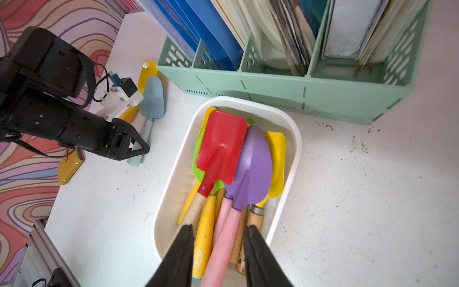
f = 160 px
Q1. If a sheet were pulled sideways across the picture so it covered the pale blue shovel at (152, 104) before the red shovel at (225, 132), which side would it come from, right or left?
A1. left

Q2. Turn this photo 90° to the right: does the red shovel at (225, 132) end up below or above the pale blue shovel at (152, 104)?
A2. below

